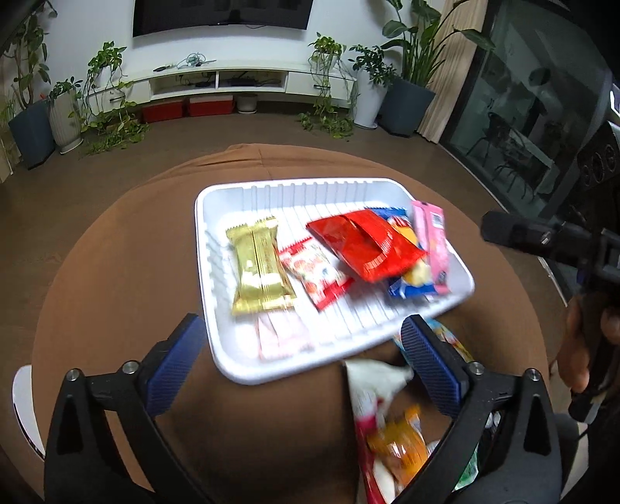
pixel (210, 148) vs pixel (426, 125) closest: pixel (210, 148)
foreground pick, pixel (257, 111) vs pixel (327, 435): pixel (327, 435)
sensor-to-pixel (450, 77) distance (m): 1.7
